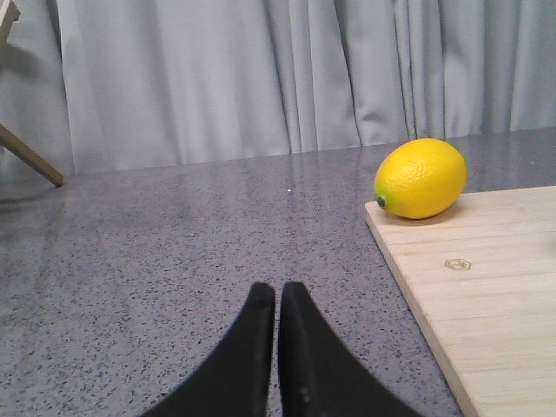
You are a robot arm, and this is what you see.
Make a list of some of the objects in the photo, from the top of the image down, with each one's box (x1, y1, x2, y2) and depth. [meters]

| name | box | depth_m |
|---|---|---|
| gray curtain | [0, 0, 556, 175] | 0.686 |
| yellow lemon | [374, 138, 467, 219] | 0.350 |
| wooden cutting board | [365, 187, 556, 417] | 0.284 |

